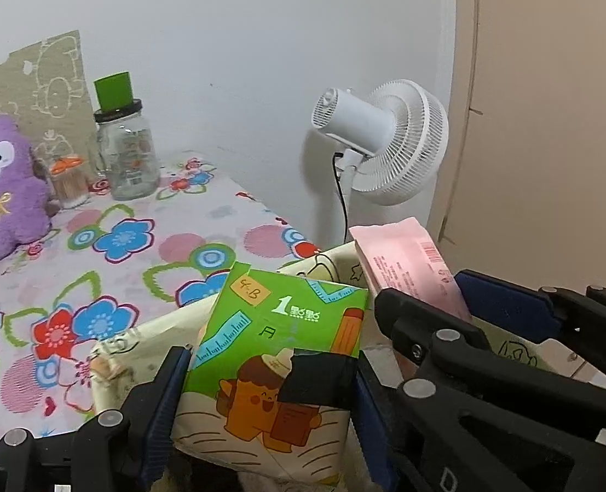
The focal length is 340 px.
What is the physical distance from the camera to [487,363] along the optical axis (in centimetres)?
6.8

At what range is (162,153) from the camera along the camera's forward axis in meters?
0.583

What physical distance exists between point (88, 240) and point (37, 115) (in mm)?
268

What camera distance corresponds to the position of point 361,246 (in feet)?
0.509

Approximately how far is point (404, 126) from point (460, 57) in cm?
54.7

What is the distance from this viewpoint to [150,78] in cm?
49.8

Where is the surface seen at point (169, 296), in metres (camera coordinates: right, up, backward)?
(-0.125, -0.047, -0.298)

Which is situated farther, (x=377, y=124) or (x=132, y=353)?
(x=377, y=124)

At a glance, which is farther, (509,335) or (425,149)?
(425,149)

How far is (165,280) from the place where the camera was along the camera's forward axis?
31.4 centimetres

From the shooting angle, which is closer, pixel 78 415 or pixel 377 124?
pixel 78 415

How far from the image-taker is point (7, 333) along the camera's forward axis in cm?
24.1

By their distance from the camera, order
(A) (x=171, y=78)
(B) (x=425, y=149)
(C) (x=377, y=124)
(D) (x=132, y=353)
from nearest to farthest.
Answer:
1. (D) (x=132, y=353)
2. (A) (x=171, y=78)
3. (B) (x=425, y=149)
4. (C) (x=377, y=124)

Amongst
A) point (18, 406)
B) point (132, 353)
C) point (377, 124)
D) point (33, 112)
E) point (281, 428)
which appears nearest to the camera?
point (281, 428)

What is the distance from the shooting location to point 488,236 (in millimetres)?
1074

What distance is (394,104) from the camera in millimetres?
654

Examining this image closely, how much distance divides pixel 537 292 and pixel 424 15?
103.2cm

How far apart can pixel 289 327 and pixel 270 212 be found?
1.048 feet

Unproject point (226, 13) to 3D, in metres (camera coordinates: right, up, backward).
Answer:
(-0.127, 0.442, -0.513)

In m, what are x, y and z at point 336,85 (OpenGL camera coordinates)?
(0.089, 0.392, -0.754)

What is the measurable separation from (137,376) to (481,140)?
44.64 inches

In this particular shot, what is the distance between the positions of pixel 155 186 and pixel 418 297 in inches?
17.51

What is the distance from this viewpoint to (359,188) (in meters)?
0.711
